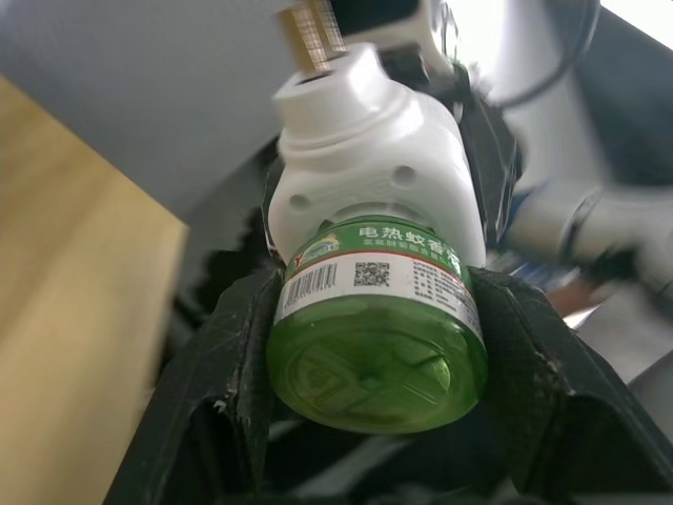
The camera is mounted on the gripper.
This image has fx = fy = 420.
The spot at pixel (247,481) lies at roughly 6.6 cm from the camera.
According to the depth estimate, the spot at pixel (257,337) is 7.2 cm from the camera.
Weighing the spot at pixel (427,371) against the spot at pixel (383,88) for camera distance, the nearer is the spot at pixel (427,371).
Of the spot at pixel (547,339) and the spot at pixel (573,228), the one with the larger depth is the spot at pixel (573,228).
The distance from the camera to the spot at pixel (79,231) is 38.6 cm.
